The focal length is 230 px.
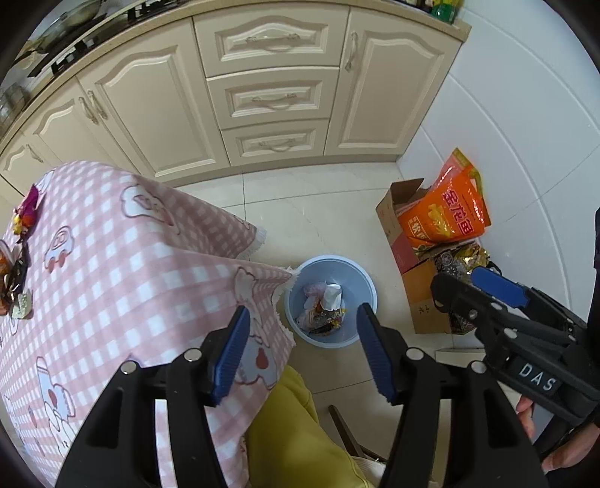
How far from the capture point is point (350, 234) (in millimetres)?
935

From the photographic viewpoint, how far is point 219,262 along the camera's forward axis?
18.5cm

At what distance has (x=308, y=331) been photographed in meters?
0.759

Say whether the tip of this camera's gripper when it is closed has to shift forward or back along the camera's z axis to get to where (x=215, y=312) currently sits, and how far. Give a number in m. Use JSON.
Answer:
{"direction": "forward", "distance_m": 0.027}

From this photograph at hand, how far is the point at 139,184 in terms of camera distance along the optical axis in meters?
0.175

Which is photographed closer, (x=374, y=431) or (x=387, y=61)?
(x=387, y=61)

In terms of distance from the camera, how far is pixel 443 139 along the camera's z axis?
2.262 ft

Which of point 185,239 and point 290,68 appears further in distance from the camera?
point 290,68

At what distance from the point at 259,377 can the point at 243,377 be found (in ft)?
0.081

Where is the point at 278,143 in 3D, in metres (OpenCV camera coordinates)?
(-0.091, -0.426, 0.838)

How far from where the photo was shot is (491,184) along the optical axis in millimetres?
521

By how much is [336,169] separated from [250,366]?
1006mm

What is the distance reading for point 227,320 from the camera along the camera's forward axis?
164 millimetres

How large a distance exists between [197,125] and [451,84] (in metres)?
0.918

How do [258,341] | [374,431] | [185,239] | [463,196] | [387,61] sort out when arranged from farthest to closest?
[374,431]
[463,196]
[387,61]
[185,239]
[258,341]

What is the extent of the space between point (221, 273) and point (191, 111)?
0.695 meters

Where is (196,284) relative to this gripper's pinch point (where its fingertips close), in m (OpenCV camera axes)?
(-0.075, -0.011, 0.022)

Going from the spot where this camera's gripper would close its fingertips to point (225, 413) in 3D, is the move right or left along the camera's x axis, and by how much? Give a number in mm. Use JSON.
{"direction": "left", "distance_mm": 50}

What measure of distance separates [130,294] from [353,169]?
107.0cm

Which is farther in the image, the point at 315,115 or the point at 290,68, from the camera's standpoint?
the point at 315,115

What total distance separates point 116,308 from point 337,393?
0.816 m

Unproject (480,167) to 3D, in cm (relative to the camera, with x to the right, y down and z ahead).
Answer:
(58.2, -27.5, 55.0)

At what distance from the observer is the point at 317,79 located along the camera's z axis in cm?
57.4

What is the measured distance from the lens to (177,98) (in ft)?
1.711

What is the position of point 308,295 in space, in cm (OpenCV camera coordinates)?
(2.2, 15.3, 79.4)

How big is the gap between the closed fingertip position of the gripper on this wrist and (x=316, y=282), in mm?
673

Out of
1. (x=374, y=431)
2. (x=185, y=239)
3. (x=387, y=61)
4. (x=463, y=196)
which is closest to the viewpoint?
(x=185, y=239)
